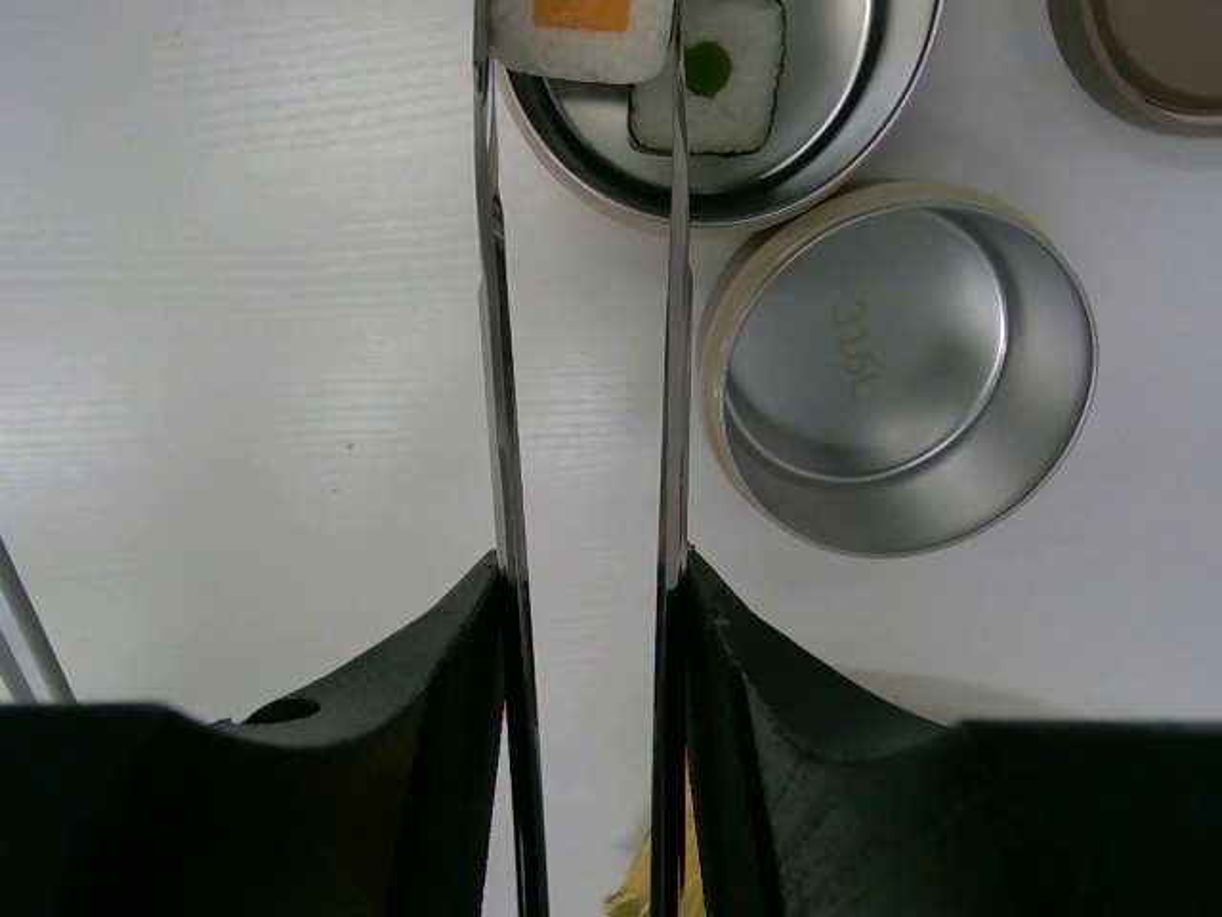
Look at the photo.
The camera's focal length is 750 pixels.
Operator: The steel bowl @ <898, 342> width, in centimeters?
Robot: Approx. 11 cm.
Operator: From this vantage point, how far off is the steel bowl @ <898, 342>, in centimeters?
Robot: Approx. 26 cm.
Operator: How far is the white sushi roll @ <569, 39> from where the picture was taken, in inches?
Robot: Approx. 6 in.
